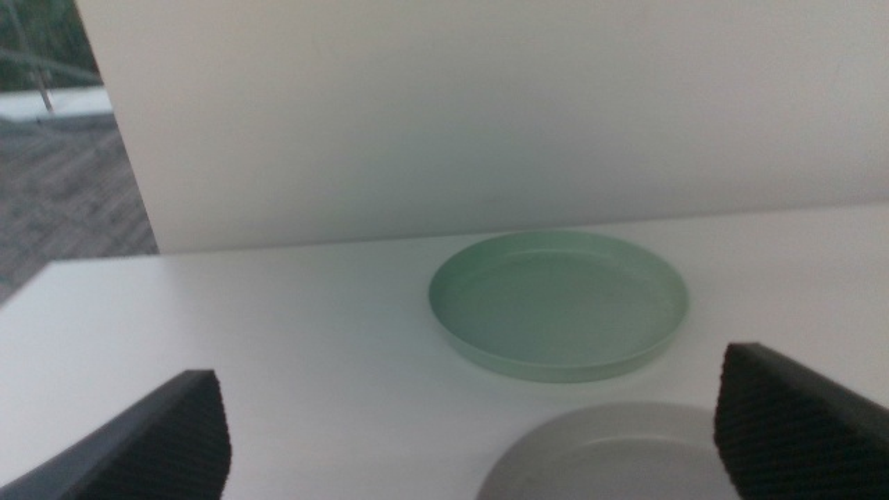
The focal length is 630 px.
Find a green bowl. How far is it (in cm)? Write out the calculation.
Pixel: (559, 302)
Edges: (431, 306), (688, 306)
Span in pixels = 688 − 431 = 257 px
Physical span ≈ 18.9 cm
Distance = focal length × physical span / span in pixels = 630 × 18.9 / 257 = 46.3 cm
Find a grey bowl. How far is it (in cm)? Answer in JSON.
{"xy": [610, 459], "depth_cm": 34.3}
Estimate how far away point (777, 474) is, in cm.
10.1
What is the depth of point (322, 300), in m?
0.503
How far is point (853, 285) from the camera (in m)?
0.492
